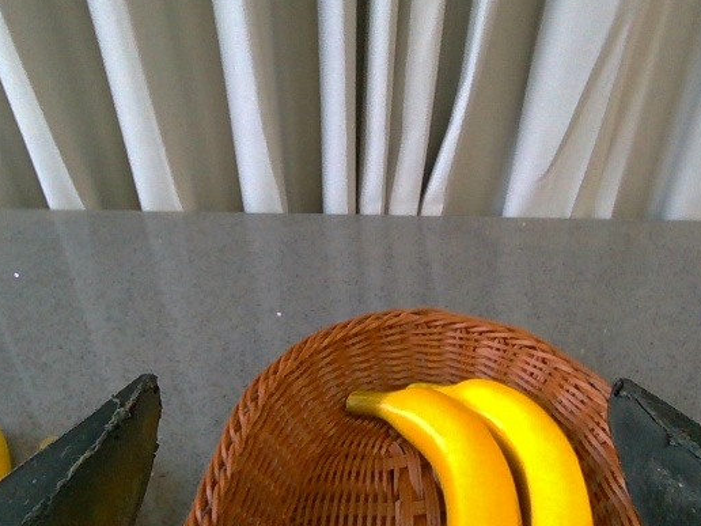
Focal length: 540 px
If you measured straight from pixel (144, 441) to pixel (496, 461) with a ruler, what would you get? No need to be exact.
25 cm

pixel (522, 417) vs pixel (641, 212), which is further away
pixel (641, 212)

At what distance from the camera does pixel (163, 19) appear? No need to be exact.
59 cm

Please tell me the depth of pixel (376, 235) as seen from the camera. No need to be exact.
63 cm

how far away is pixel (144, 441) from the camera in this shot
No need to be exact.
9 cm

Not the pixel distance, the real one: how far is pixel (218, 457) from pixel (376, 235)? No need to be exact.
38 cm

